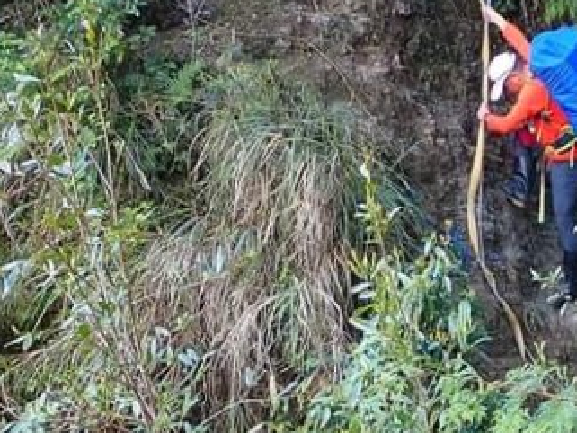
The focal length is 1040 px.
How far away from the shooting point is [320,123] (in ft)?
16.8

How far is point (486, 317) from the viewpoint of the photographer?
5067 mm

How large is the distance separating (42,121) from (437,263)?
1.33 meters

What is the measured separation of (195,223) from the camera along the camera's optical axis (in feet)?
16.3

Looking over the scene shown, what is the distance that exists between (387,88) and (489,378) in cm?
182

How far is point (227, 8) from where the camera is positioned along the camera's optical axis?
584 cm

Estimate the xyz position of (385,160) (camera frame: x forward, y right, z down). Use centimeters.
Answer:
(530, 50, -28)

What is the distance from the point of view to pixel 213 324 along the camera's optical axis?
4549 mm

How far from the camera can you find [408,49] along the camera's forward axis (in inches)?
233

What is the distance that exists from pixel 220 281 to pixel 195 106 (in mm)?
1121

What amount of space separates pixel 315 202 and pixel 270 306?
0.55m

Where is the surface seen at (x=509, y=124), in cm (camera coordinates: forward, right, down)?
(523, 113, -47)

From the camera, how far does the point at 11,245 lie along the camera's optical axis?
498 centimetres

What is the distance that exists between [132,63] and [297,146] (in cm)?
108

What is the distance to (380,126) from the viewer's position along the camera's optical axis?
550 centimetres

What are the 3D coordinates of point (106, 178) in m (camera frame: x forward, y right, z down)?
(4.19, -0.67, -0.15)

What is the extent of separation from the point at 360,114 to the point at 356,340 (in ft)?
4.82

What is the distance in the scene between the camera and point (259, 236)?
4.75 m
